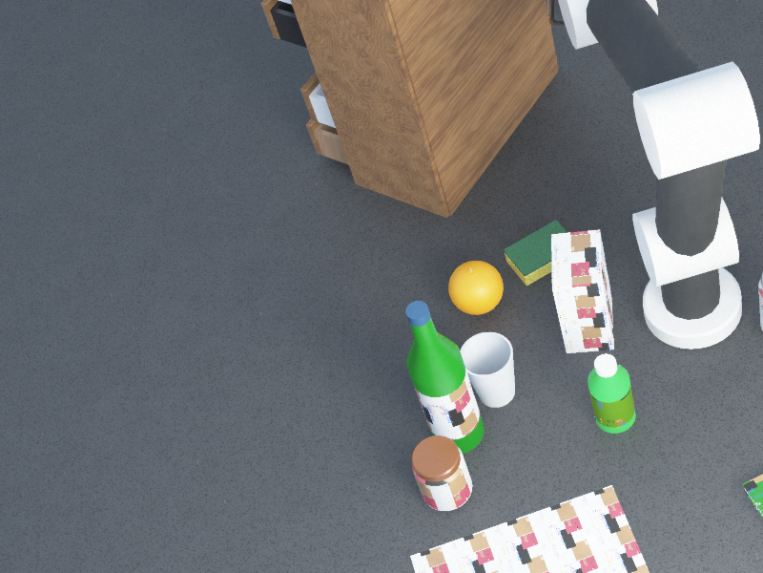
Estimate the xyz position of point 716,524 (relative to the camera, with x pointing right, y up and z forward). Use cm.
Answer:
(45.0, -31.9, 204.7)

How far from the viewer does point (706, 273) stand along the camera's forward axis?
84.27 inches

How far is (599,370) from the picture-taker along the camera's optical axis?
2.077 meters

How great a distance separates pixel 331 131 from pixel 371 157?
150 millimetres

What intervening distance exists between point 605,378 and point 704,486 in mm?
200

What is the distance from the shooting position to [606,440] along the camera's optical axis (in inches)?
85.20

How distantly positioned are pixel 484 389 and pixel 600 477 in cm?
20.7

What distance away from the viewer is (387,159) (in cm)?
245.0

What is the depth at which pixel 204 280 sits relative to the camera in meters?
2.518

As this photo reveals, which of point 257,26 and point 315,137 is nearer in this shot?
point 315,137

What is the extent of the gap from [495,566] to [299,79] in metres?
1.062

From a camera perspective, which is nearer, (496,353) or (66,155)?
(496,353)

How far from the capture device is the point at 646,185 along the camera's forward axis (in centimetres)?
243.2

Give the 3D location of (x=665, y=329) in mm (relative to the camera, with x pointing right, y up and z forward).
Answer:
(412, -63, 2215)

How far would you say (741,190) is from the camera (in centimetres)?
238.3

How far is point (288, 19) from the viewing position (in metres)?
2.344

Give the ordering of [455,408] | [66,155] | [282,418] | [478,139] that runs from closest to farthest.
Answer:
[455,408] < [282,418] < [478,139] < [66,155]

